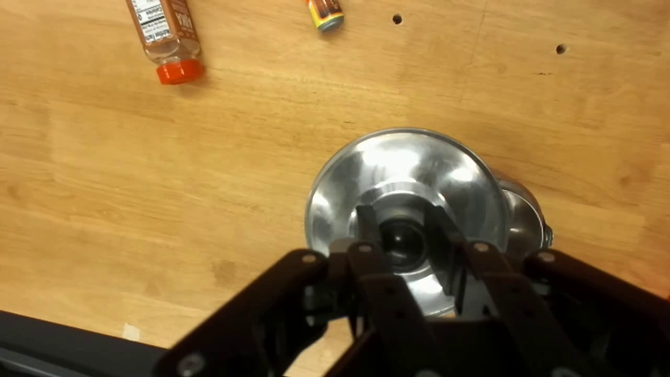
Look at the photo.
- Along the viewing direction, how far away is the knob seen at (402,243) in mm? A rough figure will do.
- Approx. 164mm
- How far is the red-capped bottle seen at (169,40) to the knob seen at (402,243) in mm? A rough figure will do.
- Approx. 323mm
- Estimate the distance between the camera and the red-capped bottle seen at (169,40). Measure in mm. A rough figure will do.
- Approx. 367mm
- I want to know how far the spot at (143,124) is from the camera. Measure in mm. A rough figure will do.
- Approx. 439mm
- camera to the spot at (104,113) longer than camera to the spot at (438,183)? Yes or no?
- Yes
